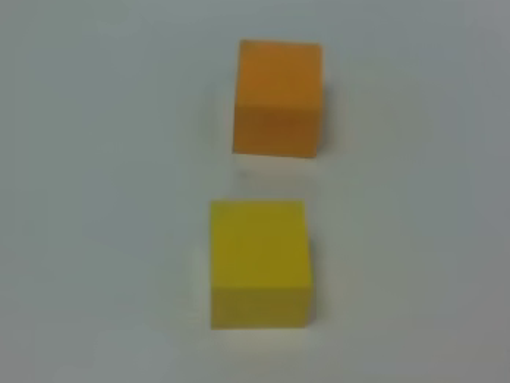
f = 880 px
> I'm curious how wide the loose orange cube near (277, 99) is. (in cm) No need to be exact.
4
